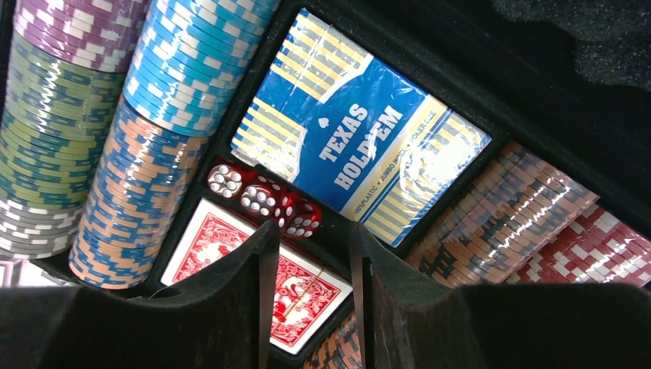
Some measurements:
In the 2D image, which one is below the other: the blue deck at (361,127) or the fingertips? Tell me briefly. In the 2D image, the fingertips are below the blue deck at (361,127).
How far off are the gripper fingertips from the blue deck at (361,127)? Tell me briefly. About 4.9 centimetres from the blue deck at (361,127).
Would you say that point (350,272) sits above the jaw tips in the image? No.
